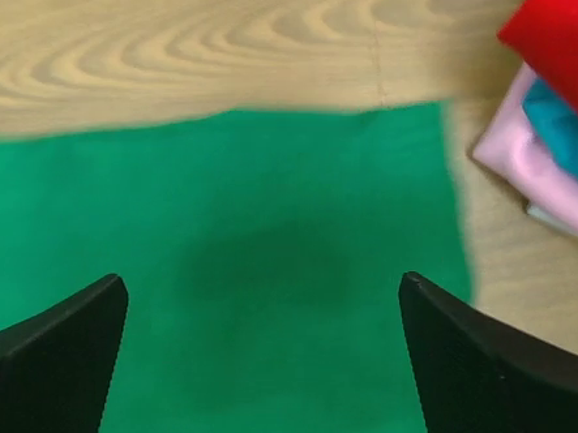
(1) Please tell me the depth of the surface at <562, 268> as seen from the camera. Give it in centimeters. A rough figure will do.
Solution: 22 cm or so.
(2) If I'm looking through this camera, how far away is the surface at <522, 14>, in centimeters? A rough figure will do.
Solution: Looks like 16 cm.
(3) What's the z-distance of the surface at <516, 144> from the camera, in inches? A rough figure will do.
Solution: The depth is 8 in.
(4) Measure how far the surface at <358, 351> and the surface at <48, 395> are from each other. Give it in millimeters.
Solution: It comes to 147 mm.
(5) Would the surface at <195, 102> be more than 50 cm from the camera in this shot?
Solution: No.
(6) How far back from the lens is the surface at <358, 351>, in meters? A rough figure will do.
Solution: That's 0.22 m.
